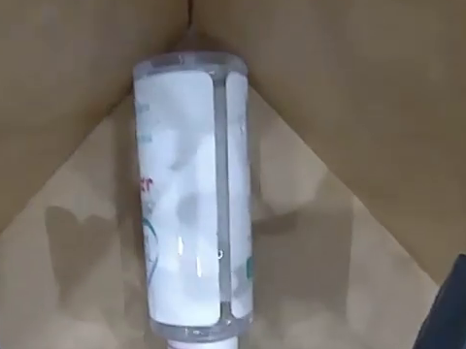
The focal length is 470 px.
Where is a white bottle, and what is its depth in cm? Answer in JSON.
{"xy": [189, 97], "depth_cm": 14.7}
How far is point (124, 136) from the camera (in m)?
0.189
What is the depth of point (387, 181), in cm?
16.5
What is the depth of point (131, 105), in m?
0.189
